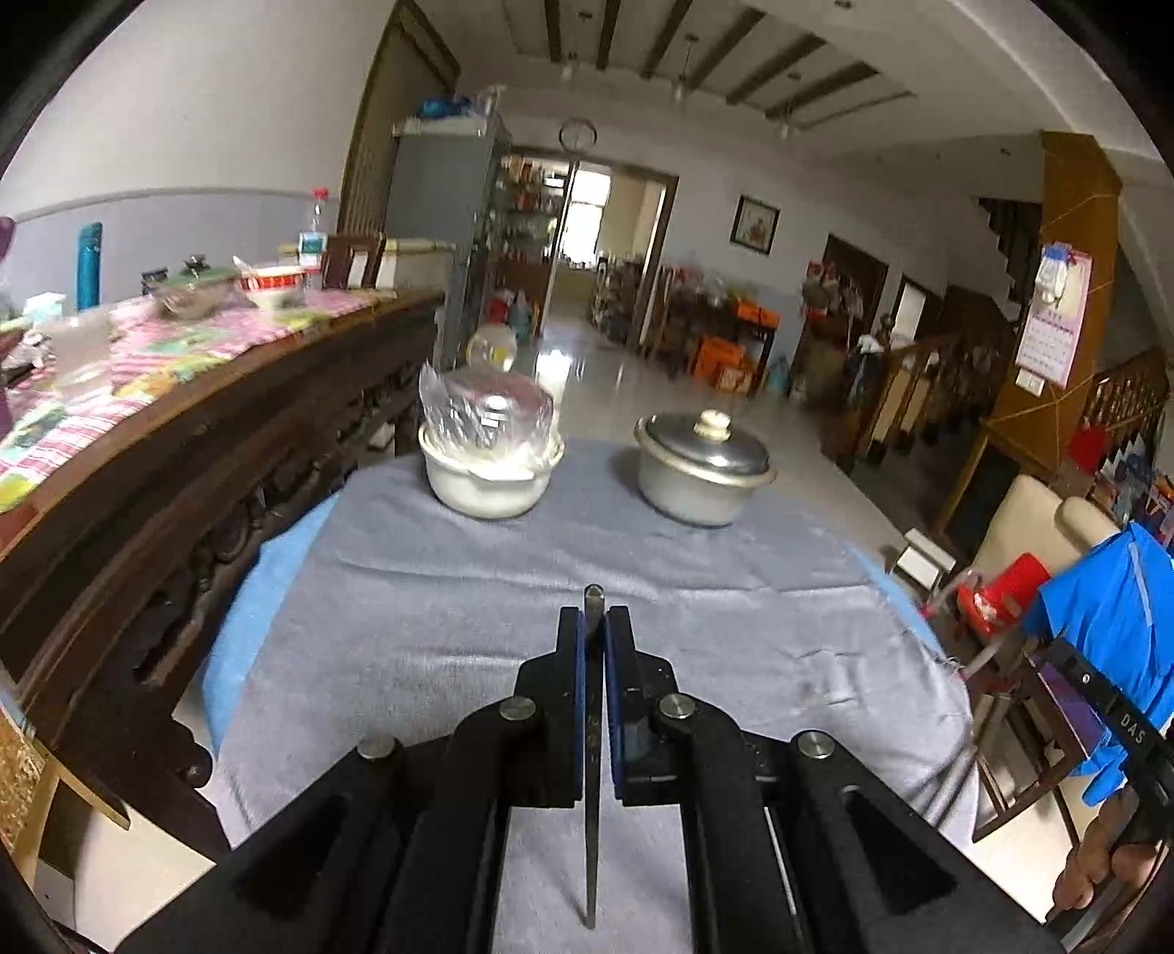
in this photo, which way does the lidded metal pot @ (701, 470) have to slide to end up at the grey cloth @ (514, 624): right or left? -> left
On the screen, which way vertically is the grey cloth @ (514, 624) from the lidded metal pot @ (701, 470)? Up or down? -> down
If the gripper fingers can only open to 8.7 centimeters, is the lidded metal pot @ (701, 470) too wide to fit between them? Reply YES or NO. -> YES
